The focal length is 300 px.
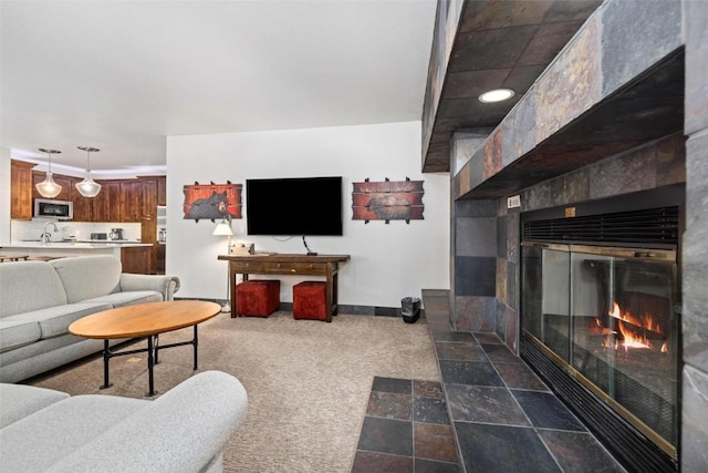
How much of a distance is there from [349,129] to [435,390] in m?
3.23

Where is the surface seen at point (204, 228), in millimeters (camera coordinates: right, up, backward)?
(-2237, 116, -4461)

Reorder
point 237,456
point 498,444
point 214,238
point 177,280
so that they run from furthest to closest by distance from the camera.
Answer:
1. point 214,238
2. point 177,280
3. point 237,456
4. point 498,444

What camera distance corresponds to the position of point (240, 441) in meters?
1.54

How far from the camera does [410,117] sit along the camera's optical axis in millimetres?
3719

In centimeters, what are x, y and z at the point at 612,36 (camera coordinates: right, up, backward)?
(44, 34, -50)

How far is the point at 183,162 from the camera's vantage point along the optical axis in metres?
4.48

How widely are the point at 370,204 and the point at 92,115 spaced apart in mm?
3553

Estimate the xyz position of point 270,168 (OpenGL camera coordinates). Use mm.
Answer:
(-1180, 953, -4223)

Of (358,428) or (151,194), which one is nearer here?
(358,428)

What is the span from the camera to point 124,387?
2.10 meters

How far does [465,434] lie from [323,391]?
3.58ft

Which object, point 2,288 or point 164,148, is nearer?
point 2,288

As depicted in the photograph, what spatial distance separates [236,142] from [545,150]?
424 cm

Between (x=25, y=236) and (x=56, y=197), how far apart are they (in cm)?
99

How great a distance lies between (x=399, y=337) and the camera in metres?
3.09

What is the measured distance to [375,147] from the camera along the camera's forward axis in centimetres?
395

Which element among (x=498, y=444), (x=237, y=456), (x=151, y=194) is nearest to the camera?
(x=498, y=444)

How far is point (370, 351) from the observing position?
2713mm

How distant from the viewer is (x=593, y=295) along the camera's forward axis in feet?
4.33

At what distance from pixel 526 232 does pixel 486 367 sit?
2.78ft

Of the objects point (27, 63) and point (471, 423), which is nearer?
point (471, 423)

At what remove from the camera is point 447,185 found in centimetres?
381
